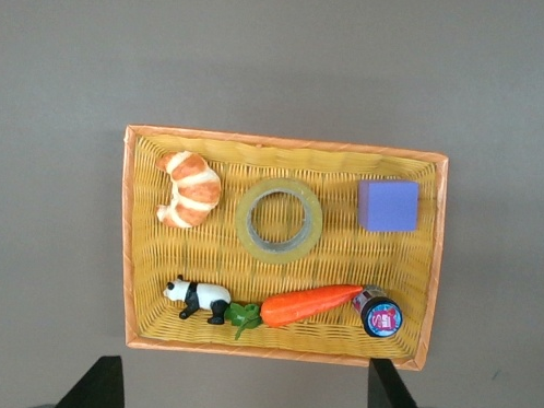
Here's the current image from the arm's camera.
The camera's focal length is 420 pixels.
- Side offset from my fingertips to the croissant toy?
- left: 8.7 cm
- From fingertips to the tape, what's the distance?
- approx. 38.4 cm
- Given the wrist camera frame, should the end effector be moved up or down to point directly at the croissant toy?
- up
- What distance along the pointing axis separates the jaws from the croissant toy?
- approx. 37.6 cm
